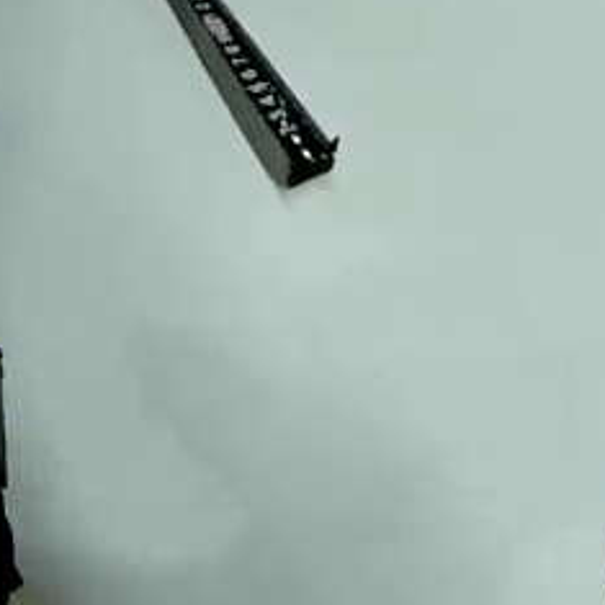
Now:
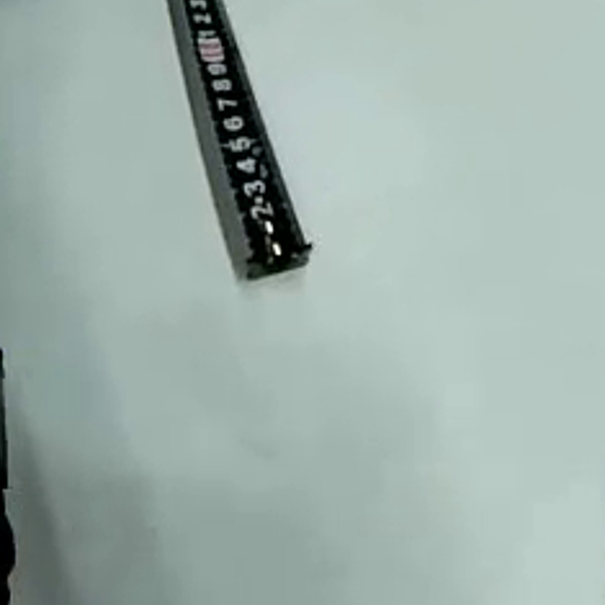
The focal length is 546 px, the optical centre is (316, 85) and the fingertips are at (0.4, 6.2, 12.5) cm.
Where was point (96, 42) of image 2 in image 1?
[112, 41]
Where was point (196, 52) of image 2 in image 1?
[207, 31]
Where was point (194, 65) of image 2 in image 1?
[208, 42]
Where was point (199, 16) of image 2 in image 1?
[200, 5]
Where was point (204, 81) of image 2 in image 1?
[220, 50]
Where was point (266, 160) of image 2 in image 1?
[287, 107]
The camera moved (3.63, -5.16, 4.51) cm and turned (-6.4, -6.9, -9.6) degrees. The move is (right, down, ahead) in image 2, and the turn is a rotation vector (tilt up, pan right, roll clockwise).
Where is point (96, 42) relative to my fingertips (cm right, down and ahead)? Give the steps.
Same point in image 1: (112, 41)
Lens distortion: large, but it mostly cancels out here
Without the rotation = (112, 41) rotated by (6.4, 6.9, 9.6) degrees = (196, -46)
Shift in x = 196 - 96 = 100 px
Pixels from centre = 196 - 316 = -120 px
Depth = (focal length * move right - pixels from centre * move ahead) / shift = (546 * 3.63 - (-120) * 4.51) / 100 = (1981.98 - (-541.2)) / 100 = 2523.18 / 100 = 25.2 cm
Right of the camera ≈ -10.8 cm
Down from the camera ≈ -2.1 cm
From the fingertips = (right, down, depth) - fingertips = (-10.8, -2.1, 25.2) - (0.4, 6.2, 12.5) = (-11.2, -8.3, 12.7) cm
Between the fingers? no
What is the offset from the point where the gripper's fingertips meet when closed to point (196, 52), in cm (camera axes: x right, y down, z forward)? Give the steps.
Same point in image 1: (207, 31)
Lens distortion: small
Without the rotation = (207, 31) rotated by (6.4, 6.9, 9.6) degrees = (288, -42)
Shift in y = -42 - 52 = -94 px
Pixels from centre = -42 - 85 = -127 px
Depth = (focal length * move down - pixels from centre * move ahead) / shift = (546 * (-5.16) - (-127) * 4.51) / (-94) = (-2817.36 - (-572.77)) / (-94) = -2244.59 / (-94) = 23.9 cm
Right of the camera = (x - centre x) * depth / focal length = (196 - 316) * 23.9 / 546 = -5.3 cm
Down from the camera = (y - centre y) * depth / focal length = (52 - 85) * 23.9 / 546 = -1.4 cm
From the fingertips = (right, down, depth) - fingertips = (-5.3, -1.4, 23.9) - (0.4, 6.2, 12.5) = (-5.7, -7.6, 11.4) cm
Between the fingers? no
